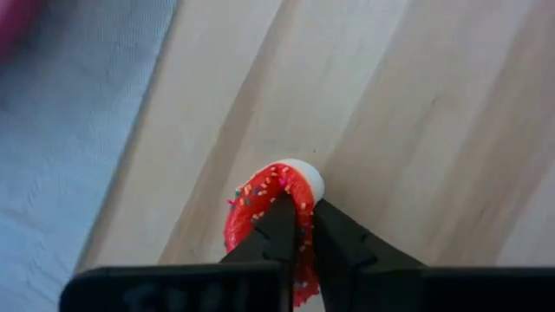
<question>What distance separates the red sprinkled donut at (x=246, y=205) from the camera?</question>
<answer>3.9 in</answer>
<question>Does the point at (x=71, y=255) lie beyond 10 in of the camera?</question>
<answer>no</answer>
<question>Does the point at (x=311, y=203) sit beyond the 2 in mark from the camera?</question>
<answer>yes</answer>
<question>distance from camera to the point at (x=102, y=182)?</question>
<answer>4.8 in</answer>
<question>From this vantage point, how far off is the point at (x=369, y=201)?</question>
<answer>4.8 in</answer>
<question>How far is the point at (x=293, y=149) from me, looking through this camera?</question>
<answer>4.7 in</answer>
